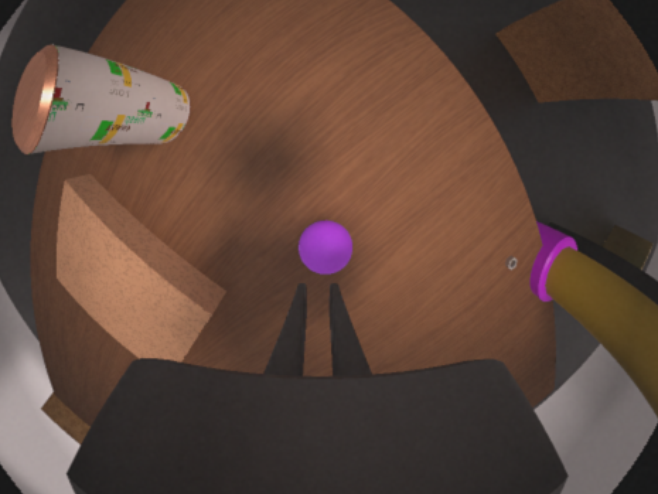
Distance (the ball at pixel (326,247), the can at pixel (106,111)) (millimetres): 156
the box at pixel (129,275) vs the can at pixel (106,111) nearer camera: can
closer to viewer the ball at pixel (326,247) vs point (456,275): ball at pixel (326,247)
